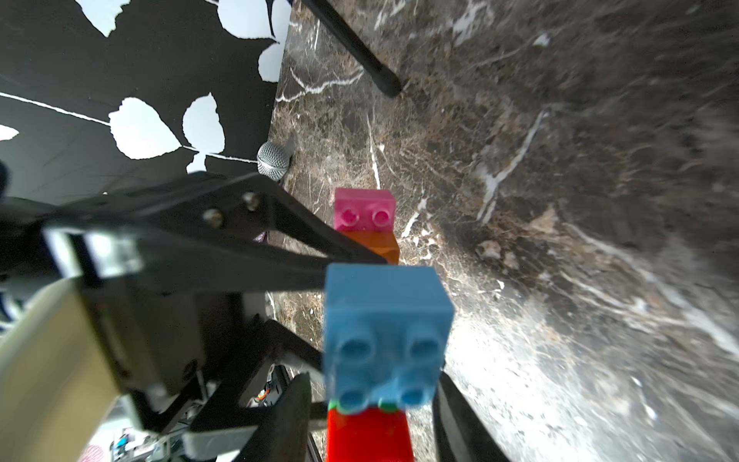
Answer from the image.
### From this vantage point, how far off is the point at (493, 435)?
a: 5.0 centimetres
b: 9.3 centimetres
c: 17.2 centimetres
d: 31.8 centimetres
c

### I'd like the distance from the camera to the point at (544, 59).
a: 15.6 centimetres
b: 25.0 centimetres
a

### depth from camera for the point at (490, 54)
a: 5.8 centimetres
b: 18.1 centimetres
c: 12.4 centimetres
d: 8.5 centimetres
b

### Depth estimate for the point at (646, 265), please.
a: 12.1 centimetres
b: 8.5 centimetres
a

### Give me the range from the camera to the point at (476, 208).
a: 3.5 centimetres
b: 10.7 centimetres
c: 18.6 centimetres
d: 6.2 centimetres
c

### Range to the point at (372, 156)?
a: 44.7 centimetres
b: 27.5 centimetres
b

